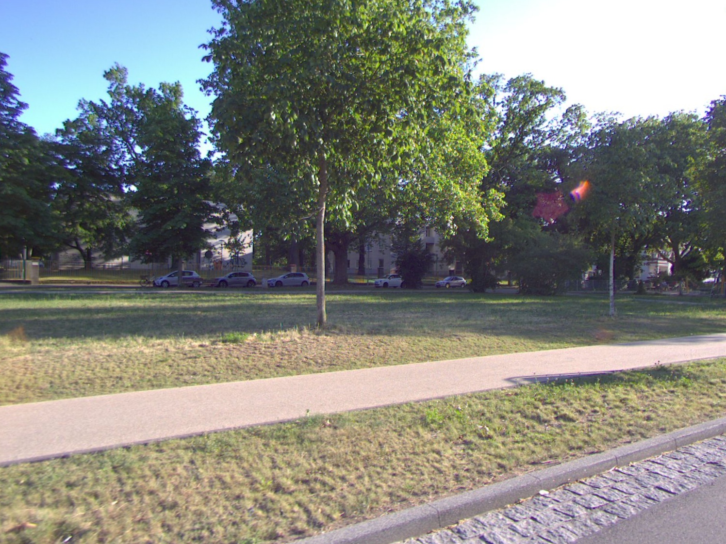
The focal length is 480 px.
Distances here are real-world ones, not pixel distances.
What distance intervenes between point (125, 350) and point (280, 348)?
2.21 meters

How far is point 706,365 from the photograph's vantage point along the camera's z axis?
8225 millimetres

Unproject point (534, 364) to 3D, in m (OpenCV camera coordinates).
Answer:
(2.70, 1.40, 7.62)

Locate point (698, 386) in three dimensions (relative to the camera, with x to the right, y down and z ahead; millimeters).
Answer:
(4653, 1522, 6785)

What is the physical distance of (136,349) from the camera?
22.5 ft

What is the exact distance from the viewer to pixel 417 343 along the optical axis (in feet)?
28.3

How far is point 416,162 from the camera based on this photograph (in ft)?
34.6

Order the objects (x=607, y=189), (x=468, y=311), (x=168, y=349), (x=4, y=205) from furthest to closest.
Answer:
(x=4, y=205) > (x=607, y=189) > (x=468, y=311) > (x=168, y=349)

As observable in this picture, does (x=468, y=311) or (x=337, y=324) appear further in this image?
(x=468, y=311)

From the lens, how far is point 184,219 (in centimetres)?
2657

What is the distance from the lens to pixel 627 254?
2058 inches

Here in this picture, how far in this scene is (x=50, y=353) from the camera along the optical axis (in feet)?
20.5

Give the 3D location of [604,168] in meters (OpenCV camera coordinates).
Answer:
(6.94, -2.85, 13.91)

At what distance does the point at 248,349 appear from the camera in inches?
283

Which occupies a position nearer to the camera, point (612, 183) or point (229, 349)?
point (229, 349)

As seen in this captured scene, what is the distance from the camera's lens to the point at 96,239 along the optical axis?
4589cm

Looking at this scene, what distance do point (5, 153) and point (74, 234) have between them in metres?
25.8

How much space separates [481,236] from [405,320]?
76.7 feet

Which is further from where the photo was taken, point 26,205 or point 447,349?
point 26,205

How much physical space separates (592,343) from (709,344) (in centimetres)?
291

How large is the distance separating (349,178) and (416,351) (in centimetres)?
466

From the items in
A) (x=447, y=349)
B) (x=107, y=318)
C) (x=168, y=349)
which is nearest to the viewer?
(x=168, y=349)

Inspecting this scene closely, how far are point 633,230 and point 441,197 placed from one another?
1126cm
